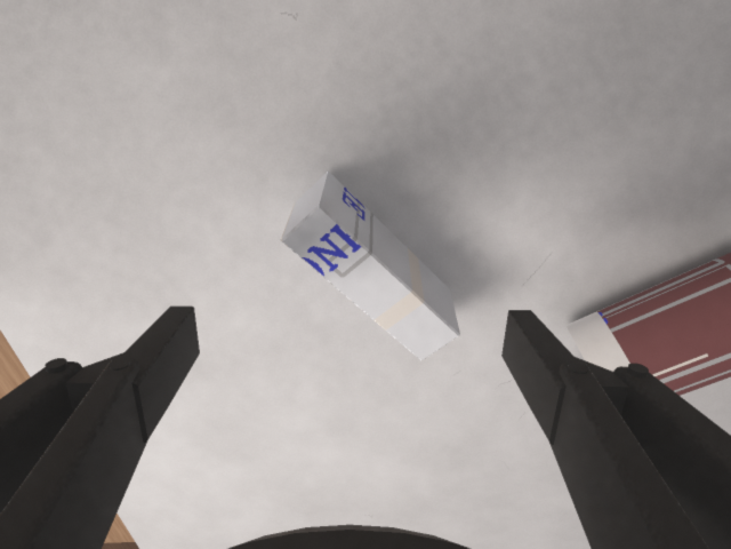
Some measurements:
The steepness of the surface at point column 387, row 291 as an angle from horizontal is 0°.
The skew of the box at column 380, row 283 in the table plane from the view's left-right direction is 46°.
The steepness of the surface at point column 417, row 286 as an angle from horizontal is 89°.
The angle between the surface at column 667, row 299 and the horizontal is 88°.
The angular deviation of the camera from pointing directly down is 32°.
